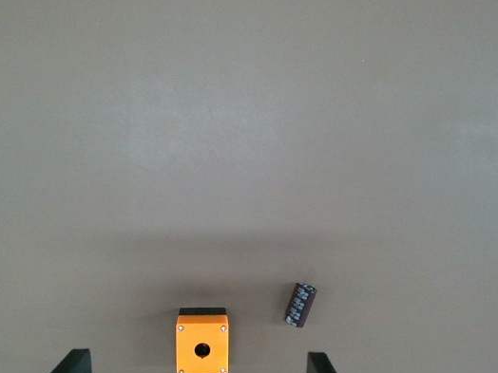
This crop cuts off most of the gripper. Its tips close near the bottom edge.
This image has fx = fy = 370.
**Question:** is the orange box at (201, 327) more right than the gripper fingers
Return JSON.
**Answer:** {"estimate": false}

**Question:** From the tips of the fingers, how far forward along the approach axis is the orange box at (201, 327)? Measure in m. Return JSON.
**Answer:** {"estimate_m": 0.329}

